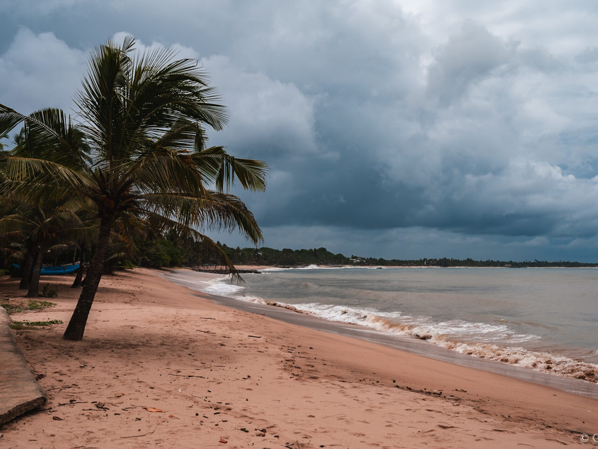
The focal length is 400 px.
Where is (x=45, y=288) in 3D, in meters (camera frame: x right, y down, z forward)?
(-9.91, 2.52, 15.61)

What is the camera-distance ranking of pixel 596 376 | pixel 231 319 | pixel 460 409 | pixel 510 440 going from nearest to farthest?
pixel 510 440
pixel 460 409
pixel 596 376
pixel 231 319

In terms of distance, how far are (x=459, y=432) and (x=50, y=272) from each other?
30.7m

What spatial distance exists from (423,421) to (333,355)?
170 inches

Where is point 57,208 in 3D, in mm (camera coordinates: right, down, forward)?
(-7446, -501, 12324)

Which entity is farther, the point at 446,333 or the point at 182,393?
the point at 446,333

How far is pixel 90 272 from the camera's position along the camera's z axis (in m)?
7.66

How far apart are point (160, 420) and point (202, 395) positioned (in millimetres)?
981

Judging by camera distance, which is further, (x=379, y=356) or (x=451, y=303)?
(x=451, y=303)

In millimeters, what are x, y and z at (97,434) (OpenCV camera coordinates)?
(-1785, 1851, 3534)

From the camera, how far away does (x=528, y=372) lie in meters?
9.93

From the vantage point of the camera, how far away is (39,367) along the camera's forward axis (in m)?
5.43

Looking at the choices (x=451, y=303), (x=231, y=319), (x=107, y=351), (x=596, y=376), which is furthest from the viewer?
(x=451, y=303)

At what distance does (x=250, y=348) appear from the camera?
8.41 meters

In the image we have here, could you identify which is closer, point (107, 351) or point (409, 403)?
point (409, 403)

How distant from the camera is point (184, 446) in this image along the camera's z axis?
347 cm

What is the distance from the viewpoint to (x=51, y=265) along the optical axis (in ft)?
98.2

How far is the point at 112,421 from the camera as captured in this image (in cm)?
385

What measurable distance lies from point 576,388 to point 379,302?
19026 millimetres

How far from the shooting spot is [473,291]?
1541 inches

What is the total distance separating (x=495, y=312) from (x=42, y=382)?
2278 cm

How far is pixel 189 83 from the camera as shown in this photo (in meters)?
8.00

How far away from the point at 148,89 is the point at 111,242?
14359mm
